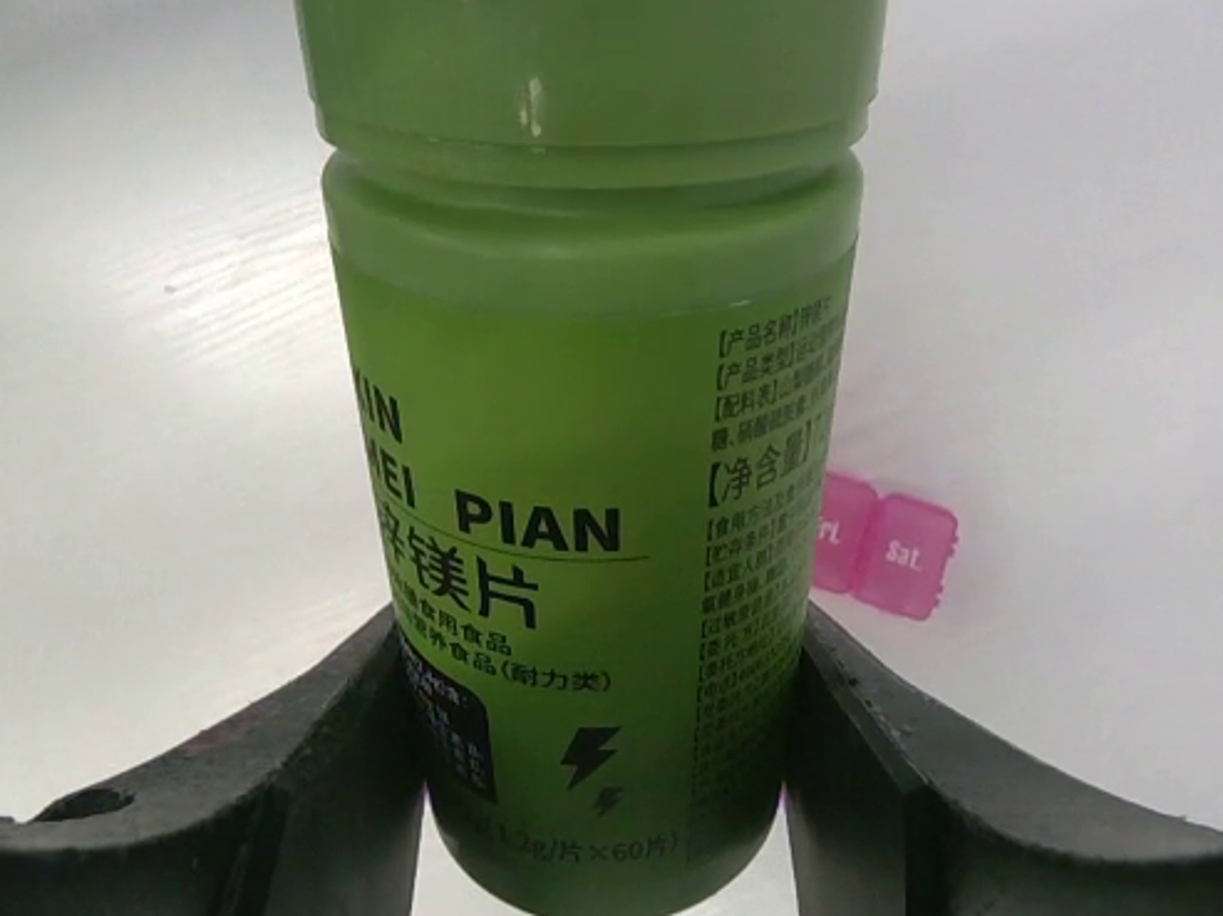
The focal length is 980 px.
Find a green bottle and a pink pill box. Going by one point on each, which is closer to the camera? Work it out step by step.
Green bottle: at (591, 93), depth ≈ 6.4 cm
Pink pill box: at (881, 549), depth ≈ 33.0 cm
Depths: 6.4 < 33.0
Answer: green bottle
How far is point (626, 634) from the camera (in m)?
0.090
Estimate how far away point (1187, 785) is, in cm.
34.0
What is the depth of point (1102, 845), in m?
0.060
